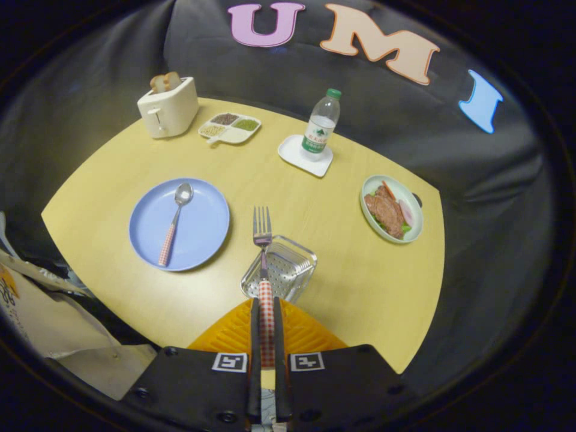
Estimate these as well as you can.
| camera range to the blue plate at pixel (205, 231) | 34.5 centimeters |
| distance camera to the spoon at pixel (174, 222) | 33.7 centimeters |
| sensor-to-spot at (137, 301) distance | 25.2 centimeters |
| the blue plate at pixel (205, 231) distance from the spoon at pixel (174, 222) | 6.8 centimeters |
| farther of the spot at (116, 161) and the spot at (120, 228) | the spot at (116, 161) |
